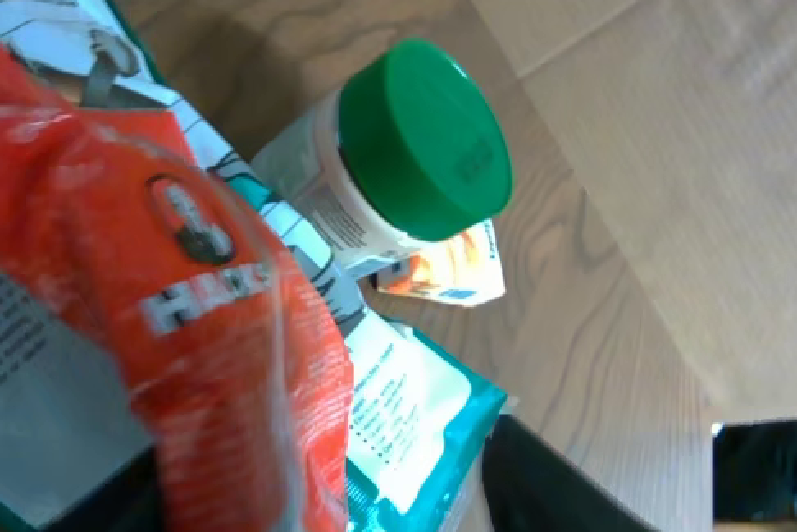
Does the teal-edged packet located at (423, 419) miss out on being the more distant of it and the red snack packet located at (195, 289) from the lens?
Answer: no
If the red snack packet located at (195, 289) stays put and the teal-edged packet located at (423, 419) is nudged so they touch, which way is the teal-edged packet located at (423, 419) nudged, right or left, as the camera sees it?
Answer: left
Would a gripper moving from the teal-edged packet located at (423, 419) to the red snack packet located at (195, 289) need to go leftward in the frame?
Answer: yes
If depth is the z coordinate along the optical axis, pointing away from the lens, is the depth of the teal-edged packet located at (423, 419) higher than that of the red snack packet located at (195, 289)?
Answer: yes
